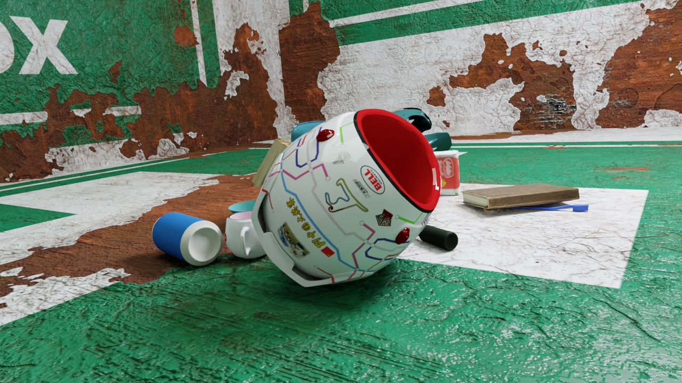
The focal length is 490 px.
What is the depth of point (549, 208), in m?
1.041
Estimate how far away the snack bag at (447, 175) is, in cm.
125.7
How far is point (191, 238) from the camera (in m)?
0.847
